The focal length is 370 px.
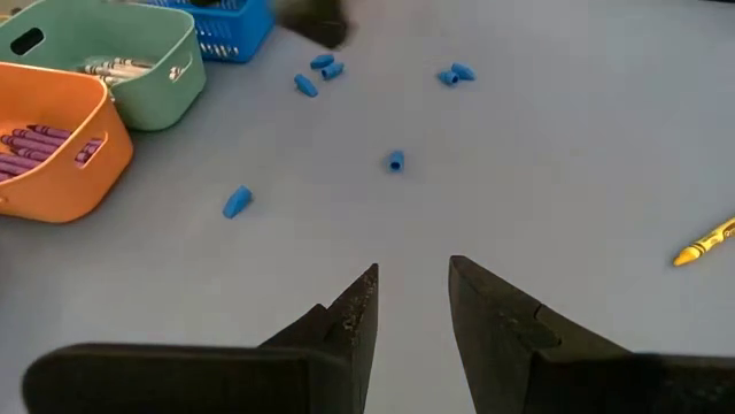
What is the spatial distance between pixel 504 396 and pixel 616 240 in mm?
245

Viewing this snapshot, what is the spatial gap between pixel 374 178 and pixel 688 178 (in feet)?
0.825

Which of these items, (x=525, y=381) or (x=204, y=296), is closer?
(x=525, y=381)

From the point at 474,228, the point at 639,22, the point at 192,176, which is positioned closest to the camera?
the point at 474,228

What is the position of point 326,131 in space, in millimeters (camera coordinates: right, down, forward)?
(-38, -69, 322)

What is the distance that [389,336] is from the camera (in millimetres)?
225

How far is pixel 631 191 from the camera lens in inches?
11.32

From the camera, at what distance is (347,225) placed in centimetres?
26.8

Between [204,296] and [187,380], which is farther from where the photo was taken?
[204,296]

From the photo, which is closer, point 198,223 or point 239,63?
point 198,223

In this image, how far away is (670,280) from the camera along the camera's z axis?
246mm

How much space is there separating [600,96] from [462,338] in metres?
0.353

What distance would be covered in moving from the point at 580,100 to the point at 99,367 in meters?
0.401

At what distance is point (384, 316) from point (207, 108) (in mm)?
248

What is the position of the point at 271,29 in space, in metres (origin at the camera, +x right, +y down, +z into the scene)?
(-0.111, -0.202, 0.412)

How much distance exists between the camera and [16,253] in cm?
25.4

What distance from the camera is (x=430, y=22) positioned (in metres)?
0.420

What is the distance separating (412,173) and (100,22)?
1.075 ft

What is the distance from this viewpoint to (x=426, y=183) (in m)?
0.291

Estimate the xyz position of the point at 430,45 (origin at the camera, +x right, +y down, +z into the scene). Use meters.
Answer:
(0.063, -0.176, 0.395)

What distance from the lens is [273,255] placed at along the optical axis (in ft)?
0.836

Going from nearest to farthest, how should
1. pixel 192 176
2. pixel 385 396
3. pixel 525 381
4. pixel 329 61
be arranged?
pixel 525 381
pixel 385 396
pixel 192 176
pixel 329 61

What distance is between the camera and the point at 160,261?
0.251m
